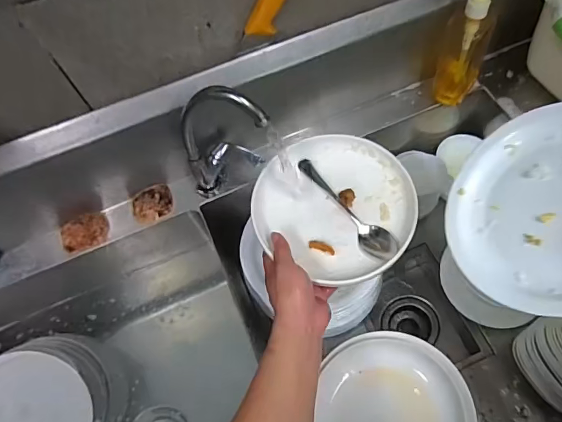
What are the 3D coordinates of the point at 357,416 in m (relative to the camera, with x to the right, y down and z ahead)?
(0.115, 0.307, 0.622)

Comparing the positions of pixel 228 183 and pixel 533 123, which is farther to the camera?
pixel 228 183

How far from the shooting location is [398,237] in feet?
1.944

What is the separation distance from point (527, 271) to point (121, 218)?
591 mm

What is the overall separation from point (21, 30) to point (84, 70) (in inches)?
2.91

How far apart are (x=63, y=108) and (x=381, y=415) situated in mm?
613

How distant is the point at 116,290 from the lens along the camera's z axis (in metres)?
0.813

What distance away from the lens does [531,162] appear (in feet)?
1.503

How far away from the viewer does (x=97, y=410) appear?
0.722m

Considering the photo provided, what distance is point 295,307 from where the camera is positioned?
1.630 feet

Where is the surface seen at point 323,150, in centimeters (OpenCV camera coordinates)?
(6.6, -8.8, 64.7)

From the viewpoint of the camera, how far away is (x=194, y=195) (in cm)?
72.7

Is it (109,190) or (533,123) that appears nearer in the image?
(533,123)

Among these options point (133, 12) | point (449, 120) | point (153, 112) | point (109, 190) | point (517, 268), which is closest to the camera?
point (517, 268)

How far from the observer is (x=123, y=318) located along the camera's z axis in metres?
0.776

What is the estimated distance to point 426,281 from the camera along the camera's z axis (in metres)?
0.890

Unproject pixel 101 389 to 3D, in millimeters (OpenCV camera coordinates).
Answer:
(-300, 303, 757)

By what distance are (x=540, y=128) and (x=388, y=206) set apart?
22.3 cm

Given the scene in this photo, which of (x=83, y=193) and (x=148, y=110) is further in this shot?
(x=83, y=193)

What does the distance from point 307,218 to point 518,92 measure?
0.451 meters

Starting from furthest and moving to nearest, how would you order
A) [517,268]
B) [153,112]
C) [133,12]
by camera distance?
[153,112] > [133,12] > [517,268]

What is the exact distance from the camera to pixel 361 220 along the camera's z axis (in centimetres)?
62.0

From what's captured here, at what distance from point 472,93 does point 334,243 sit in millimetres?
420
